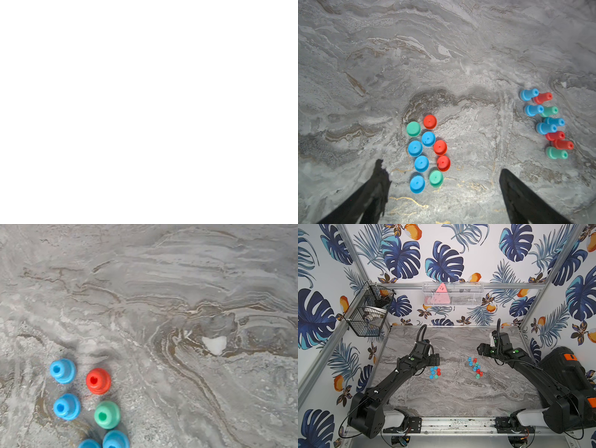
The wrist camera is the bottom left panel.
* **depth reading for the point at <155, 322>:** 12.1 in.
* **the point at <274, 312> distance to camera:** 12.2 in.
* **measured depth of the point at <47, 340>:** 11.9 in.
